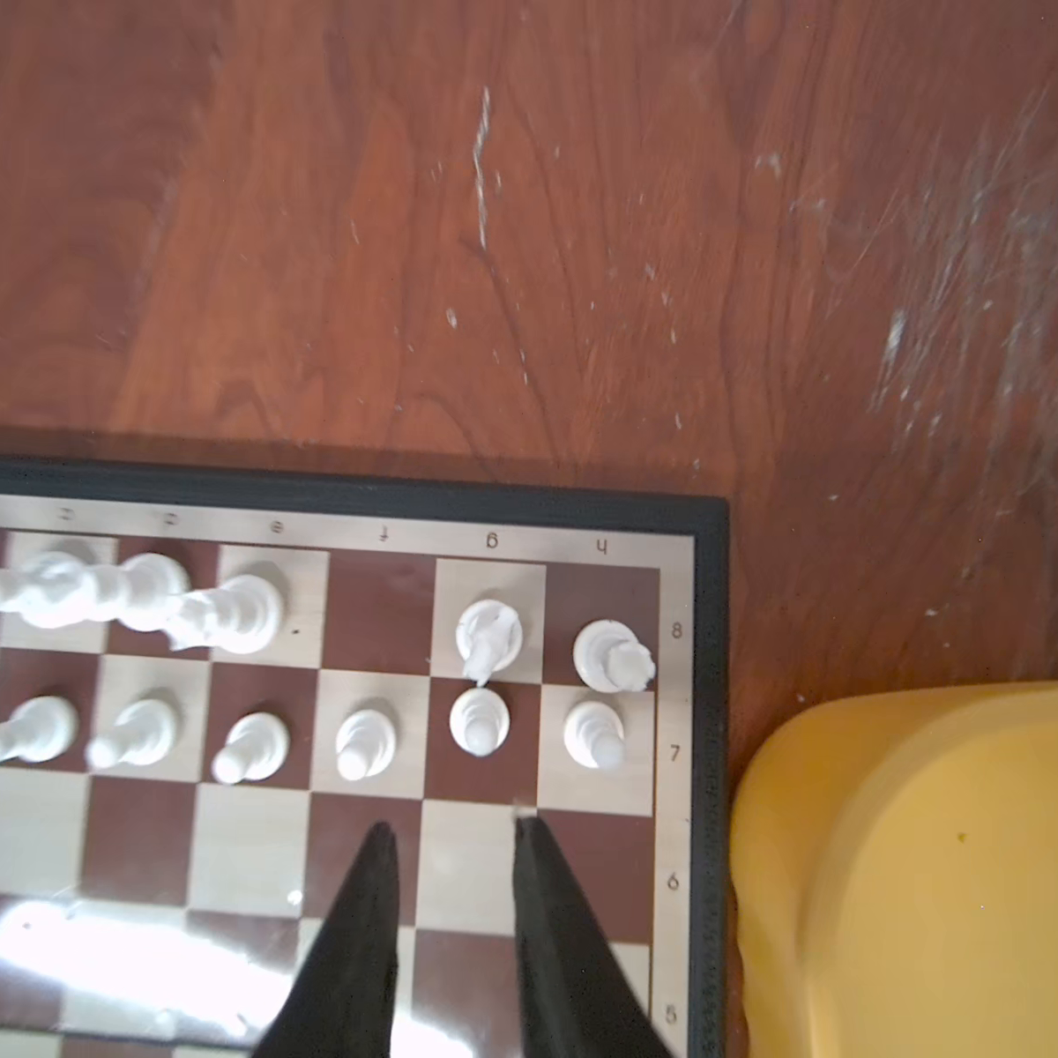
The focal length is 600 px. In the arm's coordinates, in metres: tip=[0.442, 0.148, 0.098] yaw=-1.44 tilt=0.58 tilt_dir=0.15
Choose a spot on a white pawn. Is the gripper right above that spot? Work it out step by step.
White pawn: pixel (479, 721)
Going straight down, the gripper lands at: (454, 746)
Offset right in the image ≈ 0.007 m
Offset up in the image ≈ 0.007 m
Image right, in the arm's axes = (cos(yaw), sin(yaw)) = (cos(-1.44), sin(-1.44)) = (0.130, -0.991)
Image up, in the arm's axes = (-sin(yaw), cos(yaw)) = (0.991, 0.130)
Move = offset right * image right + offset up * image up = 0.007 * (0.130, -0.991) + 0.007 * (0.991, 0.130) = (0.008, -0.006) m
Target = tip + move = (0.442, 0.148) + (0.008, -0.006) = (0.450, 0.142) m
Distance to move = sqrt(0.008^2 + (-0.006)^2) = 0.010 m
Lined up (within 0.02 m)? 0.010 < 0.02, so yes
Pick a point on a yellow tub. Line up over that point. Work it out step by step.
Yellow tub: pixel (1018, 869)
Going straight down, the gripper lands at: (454, 746)
Offset right in the image ≈ 0.161 m
Offset up in the image ≈ -0.036 m
Image right, in the arm's axes = (cos(yaw), sin(yaw)) = (cos(-1.44), sin(-1.44)) = (0.130, -0.991)
Image up, in the arm's axes = (-sin(yaw), cos(yaw)) = (0.991, 0.130)
Move = offset right * image right + offset up * image up = 0.161 * (0.130, -0.991) + (-0.036) * (0.991, 0.130) = (-0.015, -0.164) m
Target = tip + move = (0.442, 0.148) + (-0.015, -0.164) = (0.427, -0.016) m
Distance to move = sqrt((-0.015)^2 + (-0.164)^2) = 0.165 m
Lined up to begin with (within 0.02 m)? 0.165 >= 0.02, so no
